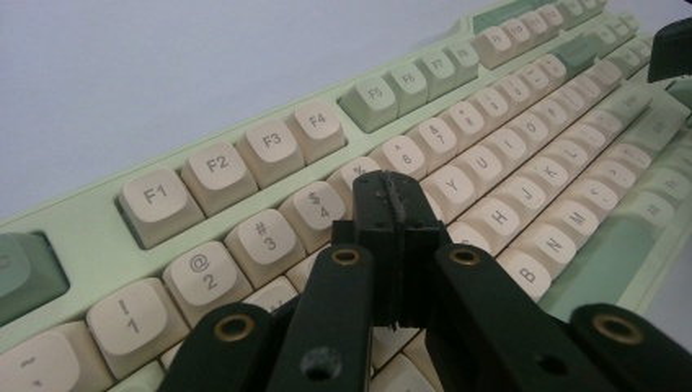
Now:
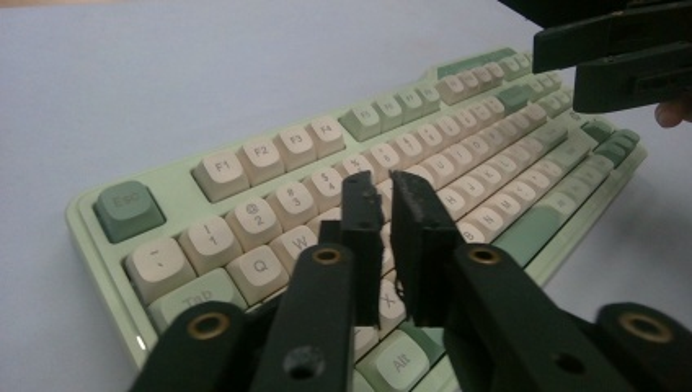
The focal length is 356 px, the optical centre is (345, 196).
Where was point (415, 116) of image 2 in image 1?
[444, 90]
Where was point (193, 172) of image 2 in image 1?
[117, 201]
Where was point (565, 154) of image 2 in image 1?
[652, 132]
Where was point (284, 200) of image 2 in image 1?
[252, 241]
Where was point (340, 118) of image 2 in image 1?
[339, 98]
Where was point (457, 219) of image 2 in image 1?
[505, 244]
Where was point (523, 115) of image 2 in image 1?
[590, 78]
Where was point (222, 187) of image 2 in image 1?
[157, 226]
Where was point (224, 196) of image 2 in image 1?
[163, 238]
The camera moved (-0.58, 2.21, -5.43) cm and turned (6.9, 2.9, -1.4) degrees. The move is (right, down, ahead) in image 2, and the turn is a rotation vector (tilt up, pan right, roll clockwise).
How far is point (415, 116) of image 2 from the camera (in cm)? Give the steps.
Same point in image 1: (444, 90)
Lens distortion: small
Without the rotation = (444, 90) rotated by (-6.9, -2.9, 1.4) degrees = (424, 138)
Disparity in y = 138 - 116 = 22 px
Pixels from centre = 138 - 196 = -58 px
Depth = (focal length * move down - pixels from centre * move ahead) / disparity = (356 * 2.21 - (-58) * (-5.43)) / 22 = (786.76 - 314.94) / 22 = 471.82 / 22 = 21.4 cm
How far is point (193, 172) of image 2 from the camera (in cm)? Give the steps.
Same point in image 1: (117, 201)
Lens distortion: small
Without the rotation = (117, 201) rotated by (-6.9, -2.9, 1.4) degrees = (88, 239)
Disparity in x = 88 - 193 = -105 px
Pixels from centre = 88 - 345 = -257 px
Depth = (focal length * move right - pixels from centre * move ahead) / disparity = (356 * (-0.58) - (-257) * (-5.43)) / (-105) = (-206.48 - 1395.51) / (-105) = -1601.99 / (-105) = 15.3 cm
